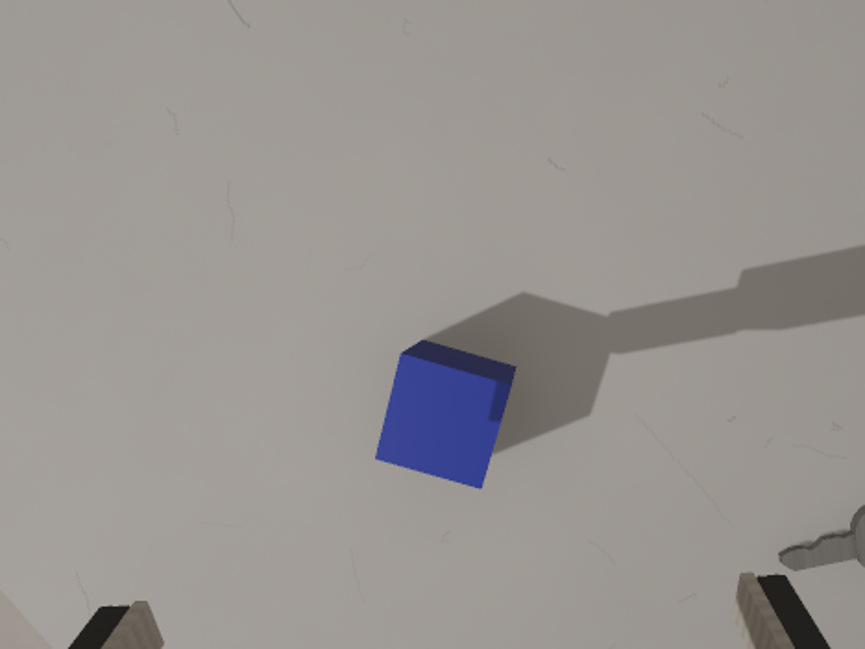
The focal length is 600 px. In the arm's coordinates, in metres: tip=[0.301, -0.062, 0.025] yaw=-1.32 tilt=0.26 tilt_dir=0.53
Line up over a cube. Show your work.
Cube: at (444, 413)
Going straight down, the gripper lands at: (489, 459)
Error right in the image ~ -0.008 m
Error up in the image ~ 0.022 m
Image right, in the arm's axes = (cos(yaw), sin(yaw)) = (cos(-1.32), sin(-1.32)) = (0.248, -0.969)
Image up, in the arm's axes = (-sin(yaw), cos(yaw)) = (0.969, 0.248)
Move = error right * image right + error up * image up = -0.008 * (0.248, -0.969) + 0.022 * (0.969, 0.248) = (0.019, 0.013) m
Target = tip + move = (0.301, -0.062) + (0.019, 0.013) = (0.320, -0.049) m
Length of the move = sqrt(0.019**2 + 0.013**2) = 0.023 m
Lined up before moving (within 0.02 m)? 0.023 >= 0.02, so no
